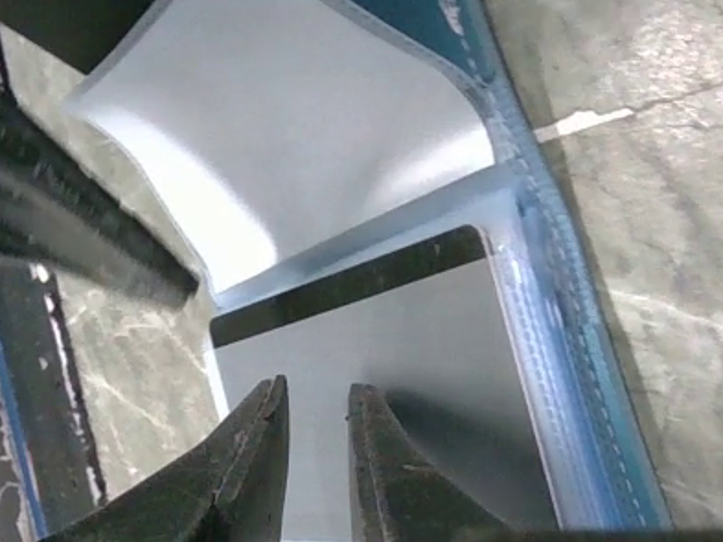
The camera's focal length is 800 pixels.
Estimate the distance between the camera and the grey card at (x=379, y=340).
[A] 9 centimeters [B] 15 centimeters
[B]
Give me the range from the camera to the surface at (x=396, y=57).
[A] 14 centimeters [B] 39 centimeters [C] 8 centimeters [D] 24 centimeters
[A]
Give an estimate of the distance between the grey card at (x=379, y=340) and the surface at (x=148, y=199).
[A] 10 centimeters [B] 4 centimeters [C] 2 centimeters [D] 6 centimeters
[A]
please estimate depth for the surface at (x=148, y=199)
[A] 33 centimeters [B] 22 centimeters
[B]
does the surface at (x=573, y=15) sit further than 5 centimeters away from the lens
[A] No [B] Yes
[B]
